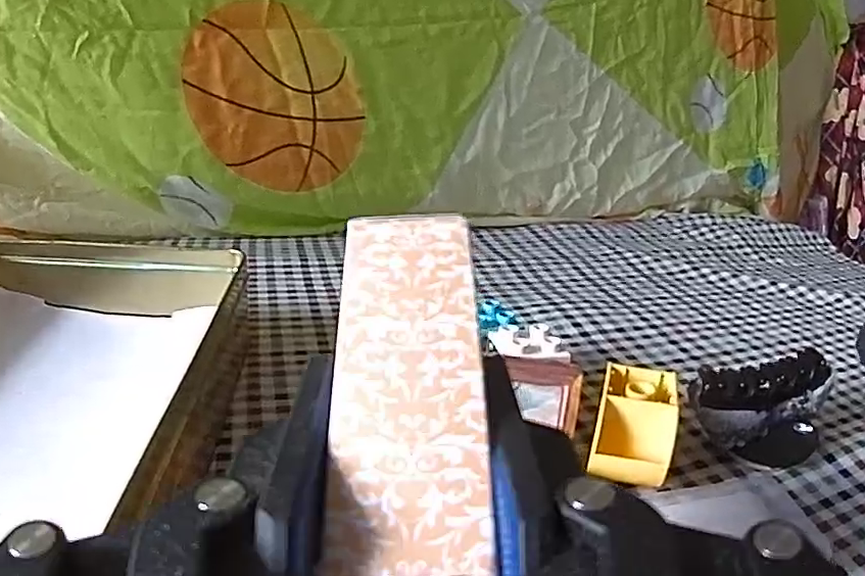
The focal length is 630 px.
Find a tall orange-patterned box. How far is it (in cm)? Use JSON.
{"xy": [407, 555], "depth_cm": 8.0}
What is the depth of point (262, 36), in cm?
48.2
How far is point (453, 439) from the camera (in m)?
0.09
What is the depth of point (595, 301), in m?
0.44
